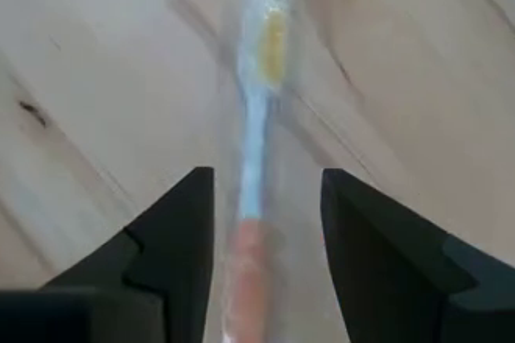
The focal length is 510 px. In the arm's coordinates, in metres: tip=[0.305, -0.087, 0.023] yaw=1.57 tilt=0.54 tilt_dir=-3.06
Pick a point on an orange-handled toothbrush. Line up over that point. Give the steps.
Orange-handled toothbrush: pixel (252, 156)
Going straight down, the gripper lands at: (263, 187)
Offset right in the image ≈ -0.003 m
Offset up in the image ≈ 0.009 m
Image right, in the arm's axes = (cos(yaw), sin(yaw)) = (cos(1.57), sin(1.57)) = (0.001, 1.000)
Image up, in the arm's axes = (-sin(yaw), cos(yaw)) = (-1.000, 0.001)
Move = offset right × image right + offset up × image up = -0.003 × (0.001, 1.000) + 0.009 × (-1.000, 0.001) = (-0.009, -0.003) m
New position = tip + move = (0.305, -0.087) + (-0.009, -0.003) = (0.296, -0.090) m
Distance to move = √((-0.009)² + (-0.003)²) = 0.009 m
Lined up already (within 0.02 m)? 0.009 < 0.02, so yes
